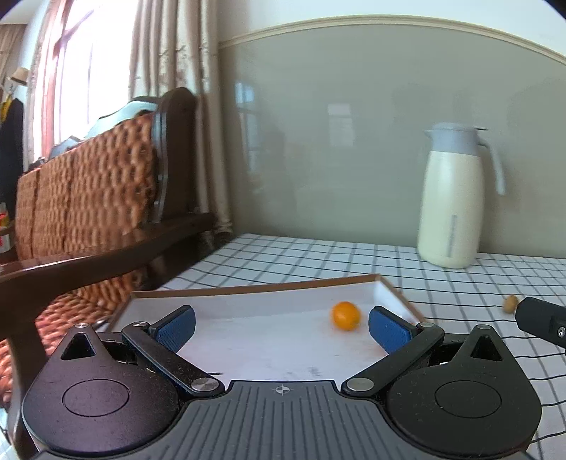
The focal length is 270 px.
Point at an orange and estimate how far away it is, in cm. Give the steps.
Pixel: (346, 315)
Opposite edges: (341, 328), (350, 302)
Apparent size = √((350 − 341)² + (328 − 302)²) = 28 px
True size ≈ 3.2 cm
Distance = focal length × true size / apparent size = 270 × 3.2 / 28 = 30.9 cm
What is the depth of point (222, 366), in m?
0.244
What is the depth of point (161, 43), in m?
0.540
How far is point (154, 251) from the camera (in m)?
0.463
